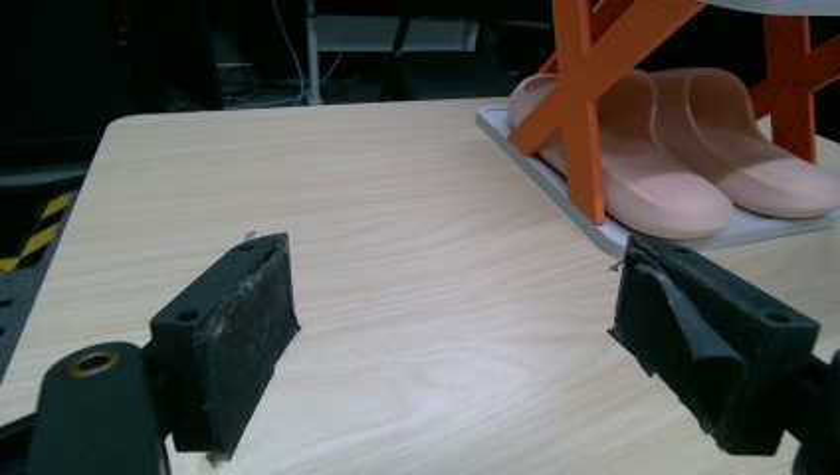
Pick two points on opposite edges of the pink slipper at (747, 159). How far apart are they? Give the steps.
True span: about 16.7 cm
Edges: (660, 72), (806, 217)
Span in pixels = sqrt((806 - 660)^2 + (217 - 72)^2) = 206 px
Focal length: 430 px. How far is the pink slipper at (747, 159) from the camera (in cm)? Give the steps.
Distance = focal length * true span / span in pixels = 430 * 16.7 / 206 = 34.9 cm
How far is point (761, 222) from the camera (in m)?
0.346
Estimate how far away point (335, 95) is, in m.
2.141
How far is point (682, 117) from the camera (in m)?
0.379
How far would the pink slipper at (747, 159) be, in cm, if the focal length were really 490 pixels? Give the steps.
Distance = focal length * true span / span in pixels = 490 * 16.7 / 206 = 39.7 cm
